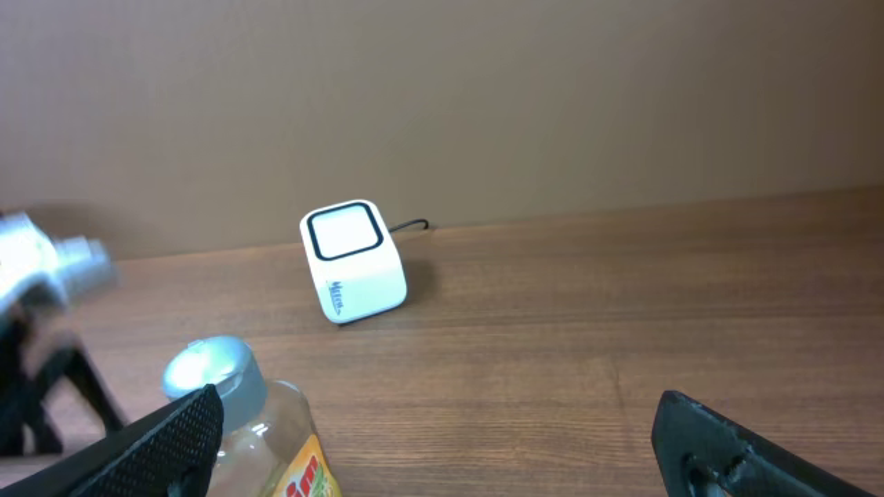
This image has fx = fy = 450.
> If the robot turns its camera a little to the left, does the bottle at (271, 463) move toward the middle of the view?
yes
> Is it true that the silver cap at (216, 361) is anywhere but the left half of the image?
no
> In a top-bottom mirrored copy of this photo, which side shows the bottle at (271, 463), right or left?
left
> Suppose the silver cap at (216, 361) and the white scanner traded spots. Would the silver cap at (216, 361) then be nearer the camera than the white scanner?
no
